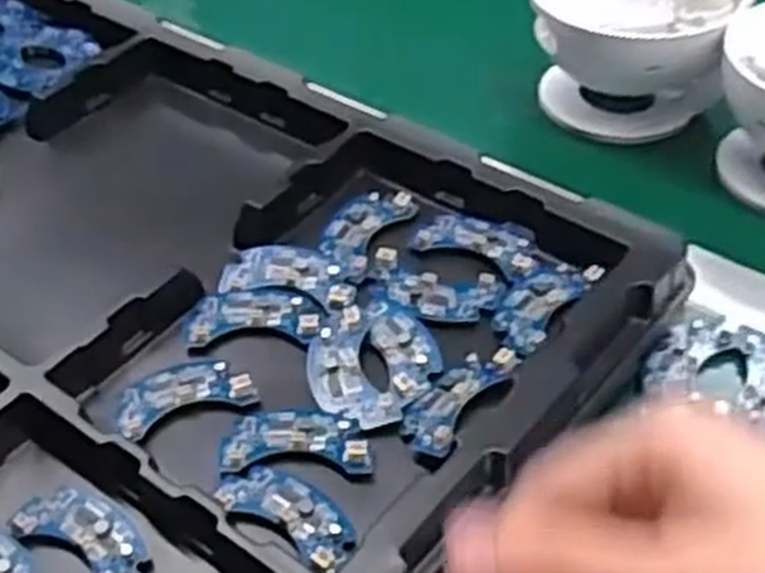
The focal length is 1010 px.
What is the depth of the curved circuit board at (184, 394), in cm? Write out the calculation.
Endpoints: (113, 419), (251, 376)
Real span ≈ 6.5 cm
Span in pixels = √((251 - 113)² + (419 - 376)²) = 145 px
Distance = focal length × real span / span in pixels = 1010 × 6.5 / 145 = 45.3 cm
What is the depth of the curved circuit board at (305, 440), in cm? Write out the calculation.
Endpoints: (220, 446), (372, 450)
Real span ≈ 6.4 cm
Span in pixels = √((372 - 220)² + (450 - 446)²) = 152 px
Distance = focal length × real span / span in pixels = 1010 × 6.4 / 152 = 42.5 cm
